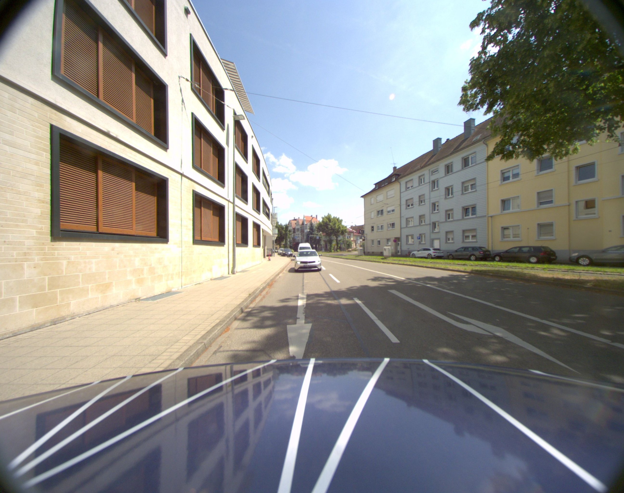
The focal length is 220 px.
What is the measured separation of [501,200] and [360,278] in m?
22.8

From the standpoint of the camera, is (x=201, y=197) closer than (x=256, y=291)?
No

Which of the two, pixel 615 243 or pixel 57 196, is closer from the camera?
pixel 57 196

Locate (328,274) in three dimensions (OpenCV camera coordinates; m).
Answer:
(0.94, 1.52, 13.10)

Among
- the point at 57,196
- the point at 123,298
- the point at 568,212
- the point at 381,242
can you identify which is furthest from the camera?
the point at 381,242

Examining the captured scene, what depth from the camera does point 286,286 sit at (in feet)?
31.3

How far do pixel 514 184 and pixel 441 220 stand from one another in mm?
9019

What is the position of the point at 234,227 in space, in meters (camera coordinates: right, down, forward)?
(-4.28, -1.16, 11.89)

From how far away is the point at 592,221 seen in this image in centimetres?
1735

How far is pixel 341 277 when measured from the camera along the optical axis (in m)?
11.4

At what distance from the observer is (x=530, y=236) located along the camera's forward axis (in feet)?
69.1

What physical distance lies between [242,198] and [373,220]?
3641 centimetres

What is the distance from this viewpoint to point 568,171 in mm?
18607

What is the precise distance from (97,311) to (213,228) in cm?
635

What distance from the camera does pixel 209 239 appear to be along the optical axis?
10.2 metres

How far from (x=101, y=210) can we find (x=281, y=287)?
245 inches

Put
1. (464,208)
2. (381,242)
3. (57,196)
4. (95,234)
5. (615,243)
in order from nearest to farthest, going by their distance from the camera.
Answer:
(57,196) < (95,234) < (615,243) < (464,208) < (381,242)

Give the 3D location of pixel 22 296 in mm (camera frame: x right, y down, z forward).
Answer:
(-4868, 805, 3674)

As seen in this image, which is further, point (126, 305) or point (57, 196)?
point (126, 305)

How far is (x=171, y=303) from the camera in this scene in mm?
6132

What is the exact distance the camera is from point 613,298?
18.8ft

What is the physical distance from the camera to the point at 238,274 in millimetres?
12914

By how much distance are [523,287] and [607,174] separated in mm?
18773
